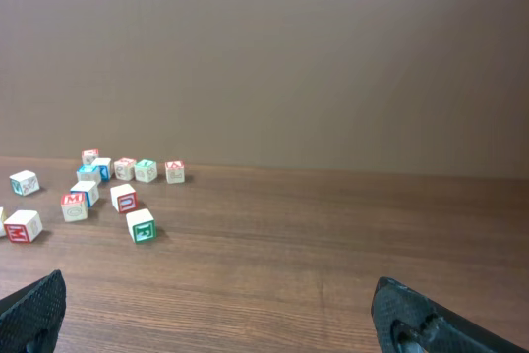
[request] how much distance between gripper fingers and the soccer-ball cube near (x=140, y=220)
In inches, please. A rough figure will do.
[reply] 13 inches
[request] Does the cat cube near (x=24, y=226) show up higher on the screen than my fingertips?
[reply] yes
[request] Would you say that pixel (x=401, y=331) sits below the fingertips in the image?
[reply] yes
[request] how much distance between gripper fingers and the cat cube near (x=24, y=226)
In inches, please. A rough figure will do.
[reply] 16 inches
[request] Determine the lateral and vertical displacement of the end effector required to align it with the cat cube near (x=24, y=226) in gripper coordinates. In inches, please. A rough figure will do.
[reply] left 10 inches / down 6 inches
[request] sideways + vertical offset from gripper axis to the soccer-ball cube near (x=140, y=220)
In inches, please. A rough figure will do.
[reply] left 4 inches / down 6 inches
